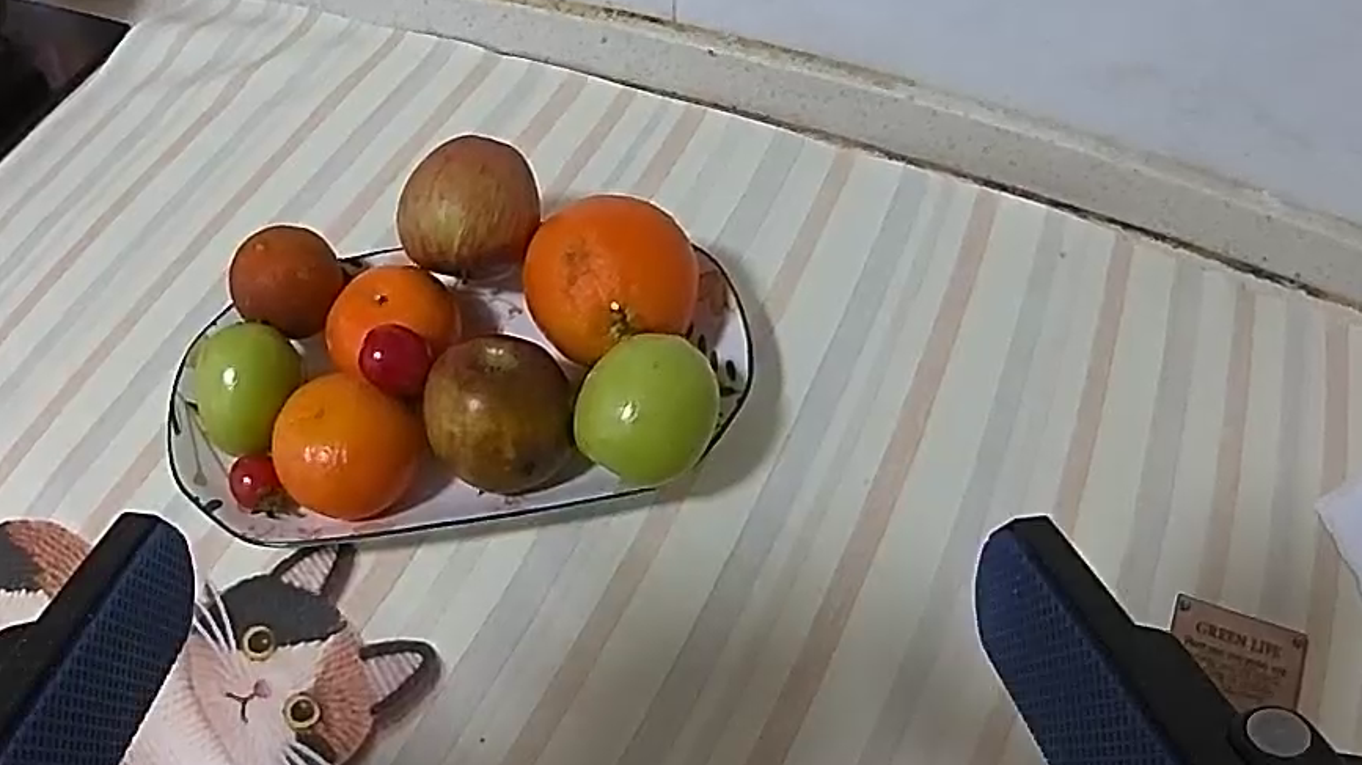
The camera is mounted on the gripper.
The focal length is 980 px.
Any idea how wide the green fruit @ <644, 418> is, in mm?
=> 54mm.
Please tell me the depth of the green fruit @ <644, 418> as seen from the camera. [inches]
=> 14.6in.
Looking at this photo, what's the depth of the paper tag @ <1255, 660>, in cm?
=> 31.9cm.
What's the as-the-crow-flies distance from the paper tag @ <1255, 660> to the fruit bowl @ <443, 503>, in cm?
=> 37.1cm.
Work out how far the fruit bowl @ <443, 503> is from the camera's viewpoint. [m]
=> 0.411m.
